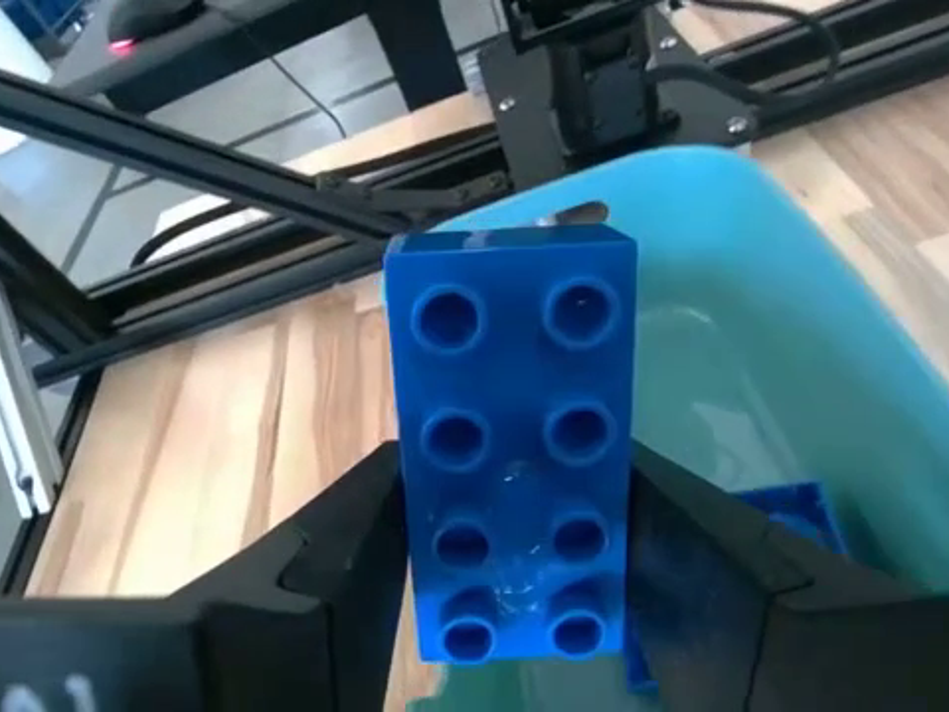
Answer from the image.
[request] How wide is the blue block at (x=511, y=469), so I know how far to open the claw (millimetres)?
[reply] ~31 millimetres
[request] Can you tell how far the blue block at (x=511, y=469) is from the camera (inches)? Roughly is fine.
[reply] ~3 inches
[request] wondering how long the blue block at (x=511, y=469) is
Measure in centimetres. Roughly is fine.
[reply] ~6 centimetres
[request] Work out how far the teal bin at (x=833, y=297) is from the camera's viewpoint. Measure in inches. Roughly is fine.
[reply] ~7 inches
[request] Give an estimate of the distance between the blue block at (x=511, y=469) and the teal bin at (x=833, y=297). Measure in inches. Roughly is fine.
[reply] ~6 inches
